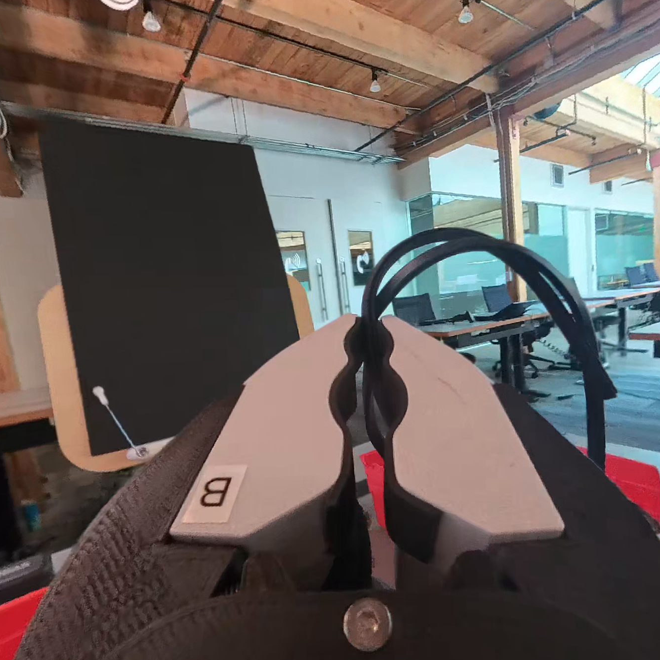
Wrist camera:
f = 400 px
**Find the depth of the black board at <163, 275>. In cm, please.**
57.3 cm

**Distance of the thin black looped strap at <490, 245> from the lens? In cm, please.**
11.8 cm

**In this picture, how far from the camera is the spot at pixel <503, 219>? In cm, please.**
477.4 cm

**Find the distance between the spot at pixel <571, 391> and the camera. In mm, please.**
3343 mm

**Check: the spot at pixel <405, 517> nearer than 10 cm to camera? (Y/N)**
Y

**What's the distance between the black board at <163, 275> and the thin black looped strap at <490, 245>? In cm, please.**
53.1 cm

